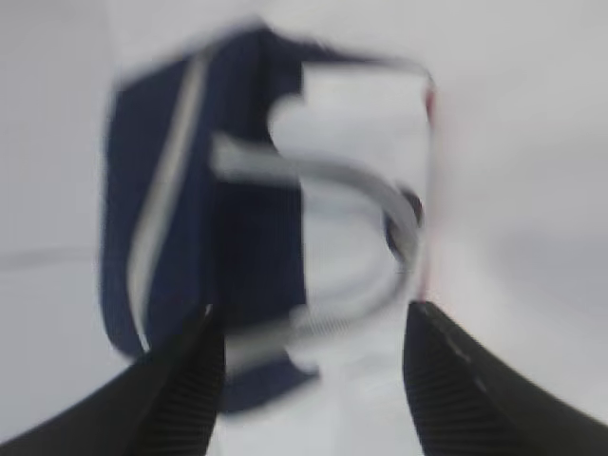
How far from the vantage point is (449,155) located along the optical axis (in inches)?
12.95

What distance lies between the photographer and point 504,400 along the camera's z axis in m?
0.075

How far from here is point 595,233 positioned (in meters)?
0.274

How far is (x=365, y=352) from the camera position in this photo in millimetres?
390

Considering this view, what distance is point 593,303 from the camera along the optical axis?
0.909 feet

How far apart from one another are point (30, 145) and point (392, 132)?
1.444ft

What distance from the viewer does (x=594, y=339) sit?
27.8cm

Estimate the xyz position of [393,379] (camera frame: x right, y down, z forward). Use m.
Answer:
(0.071, 0.132, 0.373)

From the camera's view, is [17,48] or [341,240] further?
[17,48]

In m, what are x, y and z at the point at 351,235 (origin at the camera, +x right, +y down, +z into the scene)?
(0.039, 0.018, 0.381)

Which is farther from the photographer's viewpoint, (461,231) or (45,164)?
(45,164)

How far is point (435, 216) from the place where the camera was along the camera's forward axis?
1.112ft

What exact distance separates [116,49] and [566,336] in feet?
2.026

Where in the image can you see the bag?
(237, 190)

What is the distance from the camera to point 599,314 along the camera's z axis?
10.83 inches

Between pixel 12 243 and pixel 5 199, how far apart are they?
0.052m

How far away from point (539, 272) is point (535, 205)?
0.042 meters

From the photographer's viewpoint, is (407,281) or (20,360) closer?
(407,281)
